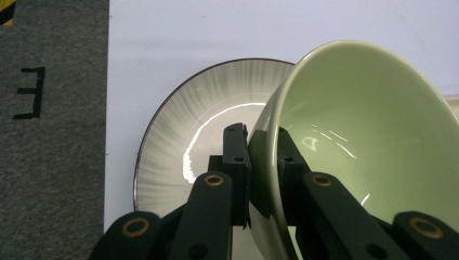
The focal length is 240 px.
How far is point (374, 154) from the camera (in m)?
0.143
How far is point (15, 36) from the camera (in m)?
0.812
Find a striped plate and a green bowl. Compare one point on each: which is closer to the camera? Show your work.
Striped plate: at (200, 114), depth: about 16.6 cm
Green bowl: at (357, 134), depth: about 14.2 cm
Depths: 14.2 < 16.6
Closer to the camera: green bowl
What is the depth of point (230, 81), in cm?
17.4
